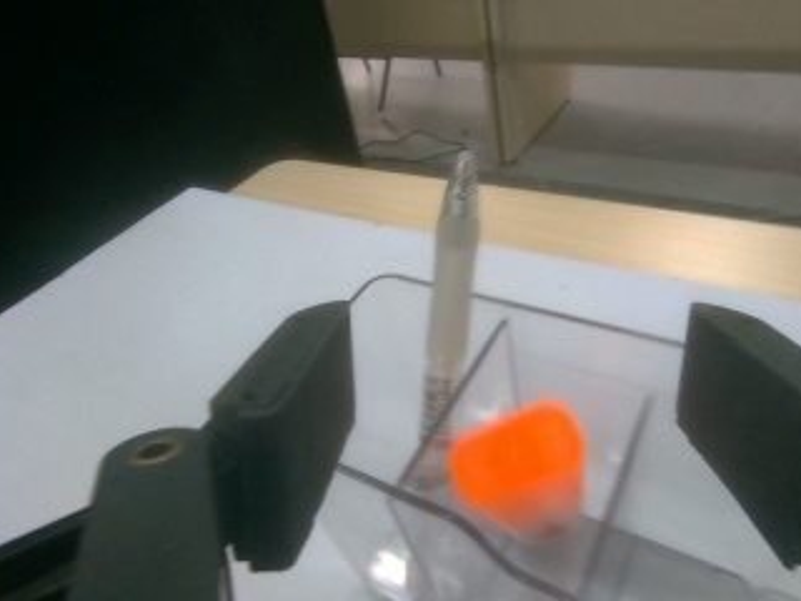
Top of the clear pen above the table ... 13.4 centimeters.
